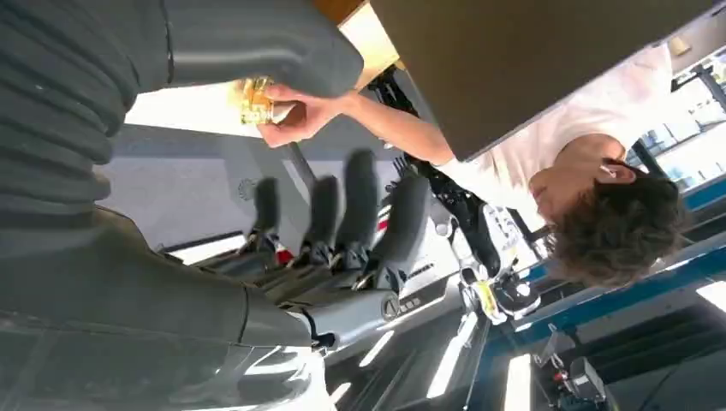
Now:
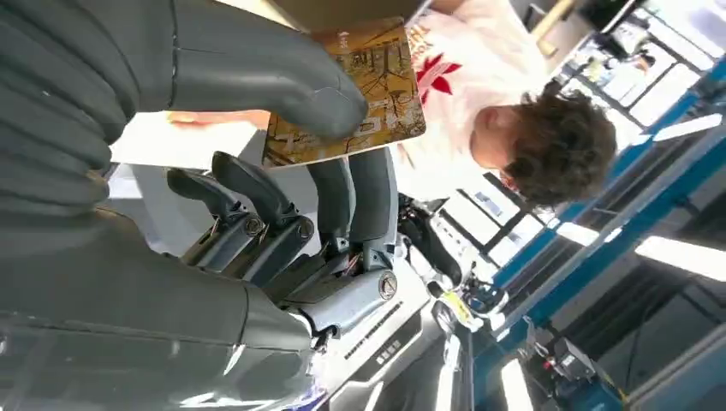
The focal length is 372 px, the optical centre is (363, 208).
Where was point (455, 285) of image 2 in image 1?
[489, 277]
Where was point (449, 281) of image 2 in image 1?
[485, 272]
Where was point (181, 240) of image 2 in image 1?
[242, 171]
